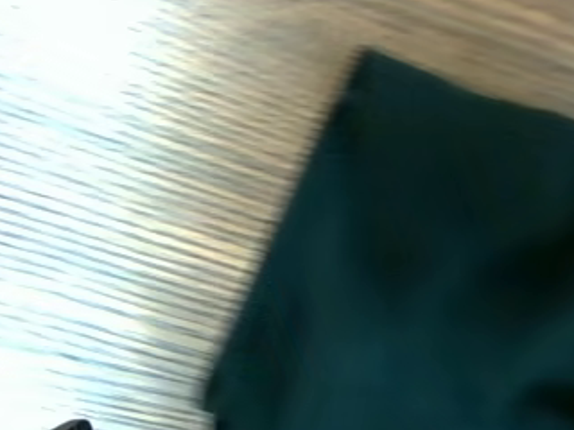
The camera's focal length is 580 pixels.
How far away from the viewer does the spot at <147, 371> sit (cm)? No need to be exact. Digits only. 15
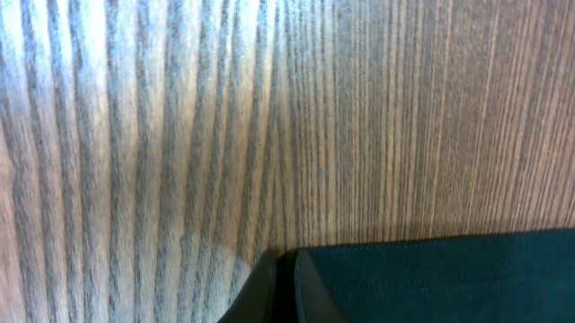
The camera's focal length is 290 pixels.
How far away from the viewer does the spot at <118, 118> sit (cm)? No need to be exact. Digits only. 8
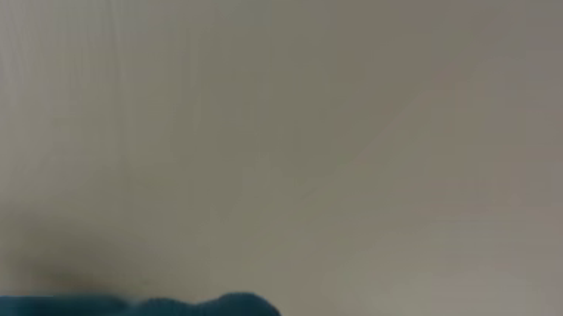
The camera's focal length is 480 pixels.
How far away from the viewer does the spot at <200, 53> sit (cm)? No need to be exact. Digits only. 27
